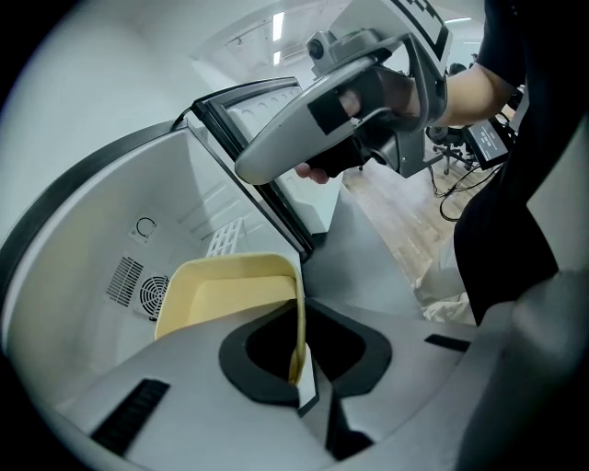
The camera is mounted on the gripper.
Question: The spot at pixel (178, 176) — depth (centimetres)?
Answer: 20.6 centimetres

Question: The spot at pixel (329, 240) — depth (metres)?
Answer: 0.484 metres

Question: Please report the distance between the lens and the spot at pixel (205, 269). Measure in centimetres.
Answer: 15.2 centimetres

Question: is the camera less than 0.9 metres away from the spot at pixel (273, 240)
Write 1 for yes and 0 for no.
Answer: 1

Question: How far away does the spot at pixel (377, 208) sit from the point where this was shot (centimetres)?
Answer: 133.7 centimetres

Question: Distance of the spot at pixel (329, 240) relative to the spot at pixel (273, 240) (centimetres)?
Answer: 21.1 centimetres

